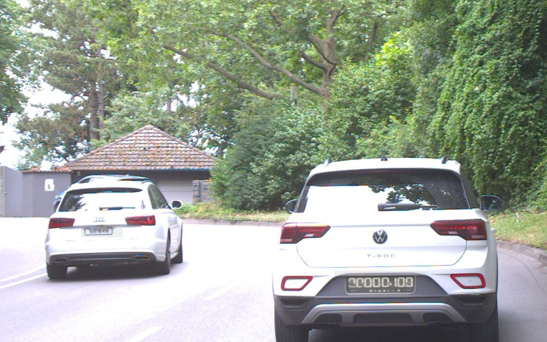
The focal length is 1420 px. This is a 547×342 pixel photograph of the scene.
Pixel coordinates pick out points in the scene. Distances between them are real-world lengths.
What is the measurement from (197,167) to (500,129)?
29592 millimetres

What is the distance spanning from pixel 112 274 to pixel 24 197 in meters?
36.9

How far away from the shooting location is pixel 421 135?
3499 centimetres

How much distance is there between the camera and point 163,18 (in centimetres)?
4176

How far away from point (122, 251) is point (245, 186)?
23.5 m

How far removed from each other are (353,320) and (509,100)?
19892 millimetres

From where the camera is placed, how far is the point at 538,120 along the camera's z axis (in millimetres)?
29491

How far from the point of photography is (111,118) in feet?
240

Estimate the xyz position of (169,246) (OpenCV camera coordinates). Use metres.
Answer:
(-1.51, 1.09, 20.55)

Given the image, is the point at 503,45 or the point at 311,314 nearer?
the point at 311,314

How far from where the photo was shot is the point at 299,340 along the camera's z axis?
35.1 feet

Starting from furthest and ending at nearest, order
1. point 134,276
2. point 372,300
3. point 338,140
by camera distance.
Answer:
1. point 338,140
2. point 134,276
3. point 372,300

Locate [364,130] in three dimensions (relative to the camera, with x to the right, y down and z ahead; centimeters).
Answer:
(256, -112, 4010)

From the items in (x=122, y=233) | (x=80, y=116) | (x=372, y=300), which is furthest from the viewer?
(x=80, y=116)

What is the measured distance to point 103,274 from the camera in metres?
22.1

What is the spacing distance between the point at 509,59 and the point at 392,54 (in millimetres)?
10070

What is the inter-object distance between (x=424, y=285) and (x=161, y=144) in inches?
1985

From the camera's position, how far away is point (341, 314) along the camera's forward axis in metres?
10.2

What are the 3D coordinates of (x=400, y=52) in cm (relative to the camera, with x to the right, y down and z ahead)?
(335, -310, 3771)

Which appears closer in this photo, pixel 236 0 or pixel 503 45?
pixel 503 45

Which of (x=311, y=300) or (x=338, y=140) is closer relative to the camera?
(x=311, y=300)

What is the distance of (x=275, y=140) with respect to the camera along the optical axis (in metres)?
43.8

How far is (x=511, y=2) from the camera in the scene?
98.2 ft
